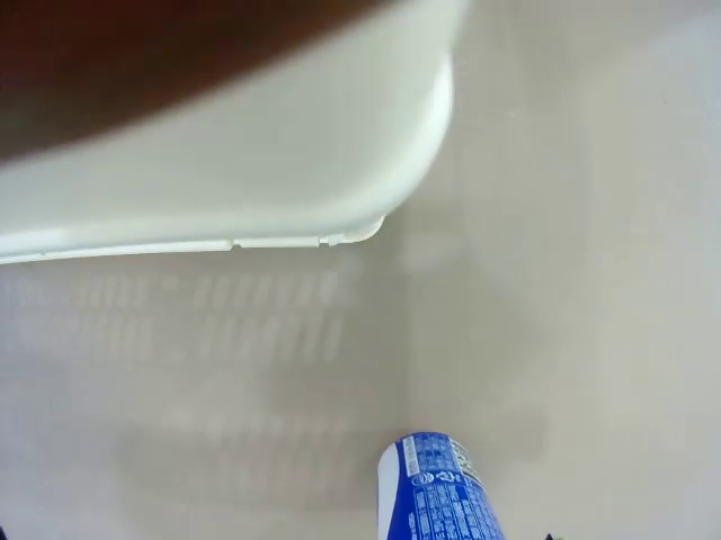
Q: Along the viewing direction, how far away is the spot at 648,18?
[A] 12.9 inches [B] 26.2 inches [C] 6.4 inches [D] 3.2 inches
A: C
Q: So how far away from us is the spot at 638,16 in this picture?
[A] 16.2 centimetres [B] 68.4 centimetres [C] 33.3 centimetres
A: A
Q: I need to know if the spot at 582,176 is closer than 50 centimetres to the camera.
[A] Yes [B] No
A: A
